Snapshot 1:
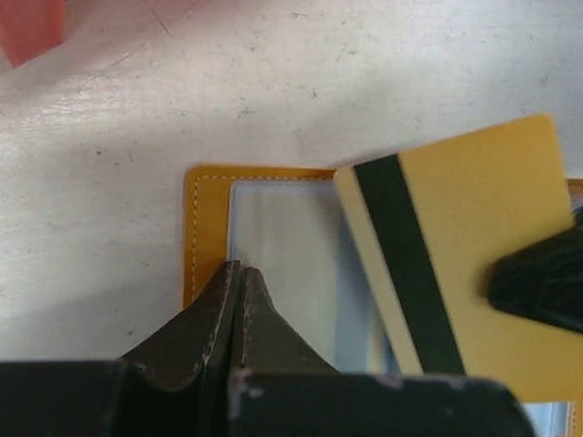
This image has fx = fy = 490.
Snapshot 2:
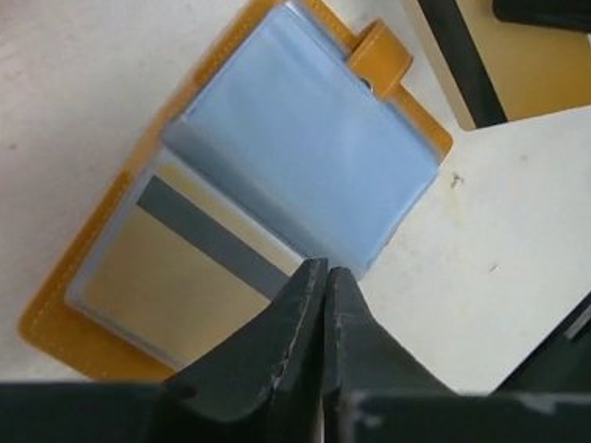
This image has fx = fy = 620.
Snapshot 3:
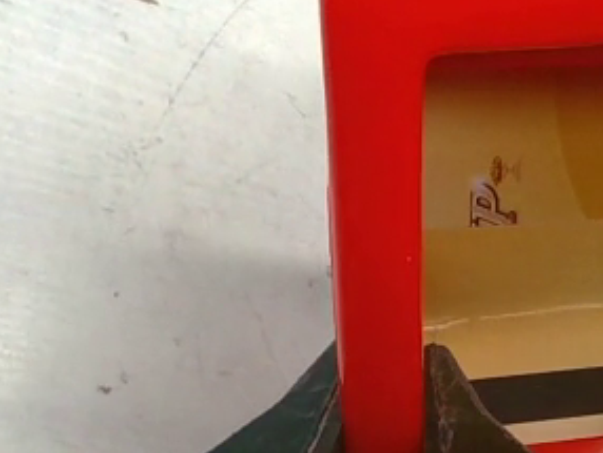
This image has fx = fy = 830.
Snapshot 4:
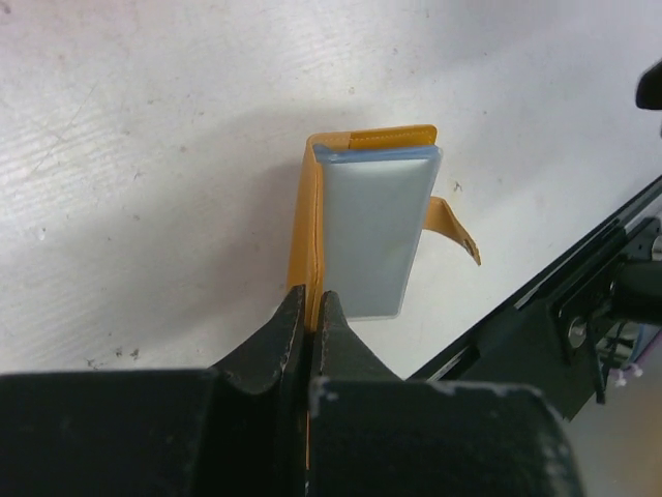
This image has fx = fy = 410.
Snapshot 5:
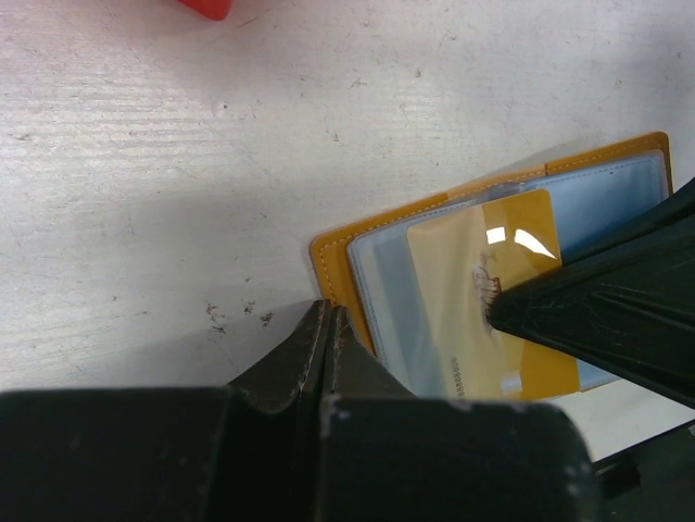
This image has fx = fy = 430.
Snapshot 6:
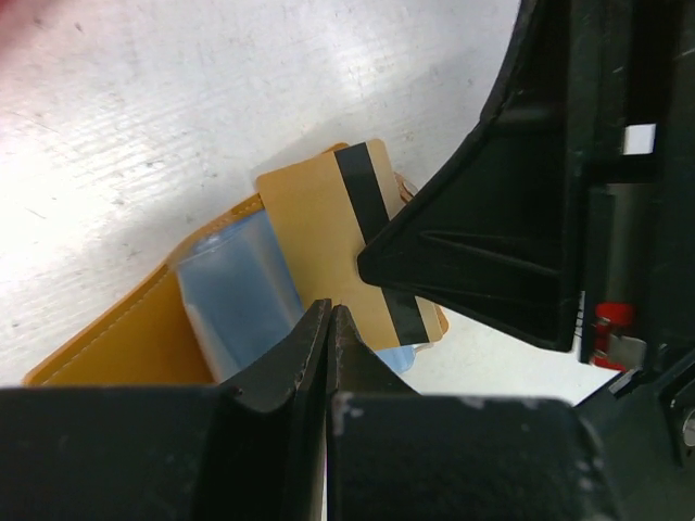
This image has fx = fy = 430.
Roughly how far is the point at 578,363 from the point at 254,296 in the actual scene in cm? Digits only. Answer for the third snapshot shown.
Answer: 13
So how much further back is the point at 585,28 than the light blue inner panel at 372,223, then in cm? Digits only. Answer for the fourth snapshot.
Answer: 17
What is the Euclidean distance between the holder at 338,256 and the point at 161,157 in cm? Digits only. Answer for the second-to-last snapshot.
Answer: 6
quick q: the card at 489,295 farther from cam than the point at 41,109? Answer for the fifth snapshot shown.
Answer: yes
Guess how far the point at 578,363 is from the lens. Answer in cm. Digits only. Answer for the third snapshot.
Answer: 17
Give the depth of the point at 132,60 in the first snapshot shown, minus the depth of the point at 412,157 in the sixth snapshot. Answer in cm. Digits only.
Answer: -7
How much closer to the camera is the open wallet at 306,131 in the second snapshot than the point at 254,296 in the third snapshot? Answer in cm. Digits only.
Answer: 5
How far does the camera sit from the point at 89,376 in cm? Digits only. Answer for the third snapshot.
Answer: 25
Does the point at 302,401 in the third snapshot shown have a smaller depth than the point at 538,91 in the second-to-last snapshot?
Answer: yes
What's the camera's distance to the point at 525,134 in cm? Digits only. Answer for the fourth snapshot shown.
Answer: 32
